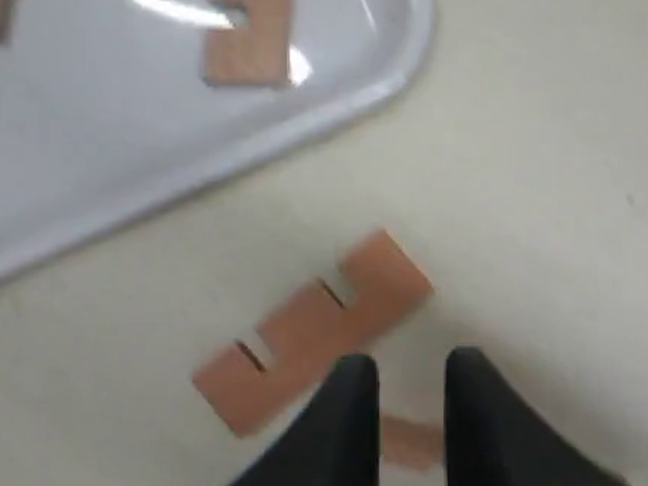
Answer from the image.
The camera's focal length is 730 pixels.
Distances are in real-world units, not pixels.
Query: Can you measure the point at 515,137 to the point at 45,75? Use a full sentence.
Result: The point at 45,75 lies at a distance from the point at 515,137 of about 5.9 inches.
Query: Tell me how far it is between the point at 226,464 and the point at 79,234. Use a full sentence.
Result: Measured point to point, the point at 226,464 and the point at 79,234 are 3.3 inches apart.
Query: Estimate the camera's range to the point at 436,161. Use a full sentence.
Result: The range from the camera to the point at 436,161 is 8.8 inches.
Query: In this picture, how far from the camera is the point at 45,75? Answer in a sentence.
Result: The camera's distance to the point at 45,75 comes out to 9.6 inches.
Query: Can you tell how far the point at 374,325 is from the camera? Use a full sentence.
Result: The range from the camera to the point at 374,325 is 8.9 inches.
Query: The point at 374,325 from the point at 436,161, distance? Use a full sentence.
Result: The distance from the point at 374,325 to the point at 436,161 is 2.1 inches.
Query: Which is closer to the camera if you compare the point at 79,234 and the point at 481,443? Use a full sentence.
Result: Of the point at 481,443 and the point at 79,234, the one nearer the lens is the point at 481,443.
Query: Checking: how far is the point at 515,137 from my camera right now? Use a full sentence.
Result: From the lens, the point at 515,137 is about 8.7 inches away.
